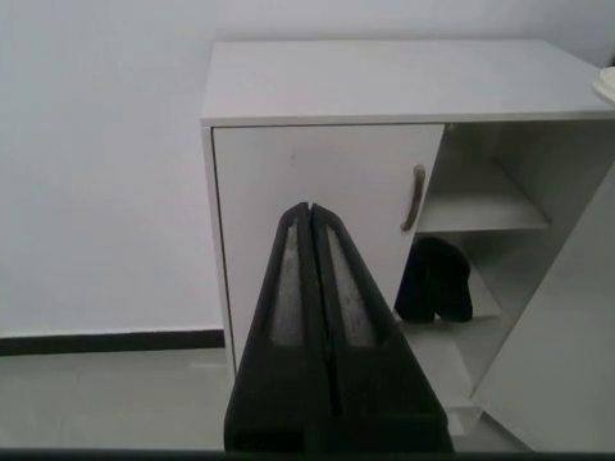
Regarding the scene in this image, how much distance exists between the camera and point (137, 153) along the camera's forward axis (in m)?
0.729

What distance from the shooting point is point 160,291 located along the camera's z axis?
0.961m

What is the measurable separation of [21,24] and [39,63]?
2.16 inches

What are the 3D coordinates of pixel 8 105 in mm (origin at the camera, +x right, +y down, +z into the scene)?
(-482, -202, 649)

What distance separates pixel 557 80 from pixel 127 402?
1044 mm

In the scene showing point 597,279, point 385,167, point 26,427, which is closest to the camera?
point 385,167

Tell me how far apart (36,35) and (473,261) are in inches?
34.38

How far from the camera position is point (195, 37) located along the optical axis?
2.051ft

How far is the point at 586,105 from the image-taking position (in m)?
0.477

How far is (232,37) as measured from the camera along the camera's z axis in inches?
24.87

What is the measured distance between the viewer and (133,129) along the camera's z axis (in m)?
0.703

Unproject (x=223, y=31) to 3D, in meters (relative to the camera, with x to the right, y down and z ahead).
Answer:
(-0.125, -0.296, 0.626)

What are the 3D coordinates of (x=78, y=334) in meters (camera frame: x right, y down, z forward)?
(-0.573, 0.262, 1.017)

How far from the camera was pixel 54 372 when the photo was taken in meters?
1.014

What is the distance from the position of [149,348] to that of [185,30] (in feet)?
2.595

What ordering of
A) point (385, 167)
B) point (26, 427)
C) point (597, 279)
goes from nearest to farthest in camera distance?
point (385, 167) → point (597, 279) → point (26, 427)

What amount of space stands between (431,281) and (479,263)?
4.83 inches

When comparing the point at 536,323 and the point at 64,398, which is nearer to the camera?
the point at 536,323

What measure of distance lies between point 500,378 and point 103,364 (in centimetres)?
91.0

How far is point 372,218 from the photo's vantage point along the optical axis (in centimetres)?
52.3

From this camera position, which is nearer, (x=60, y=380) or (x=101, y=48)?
(x=101, y=48)

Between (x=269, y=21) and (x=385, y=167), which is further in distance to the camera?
(x=269, y=21)

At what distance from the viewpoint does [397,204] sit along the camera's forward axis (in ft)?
1.691
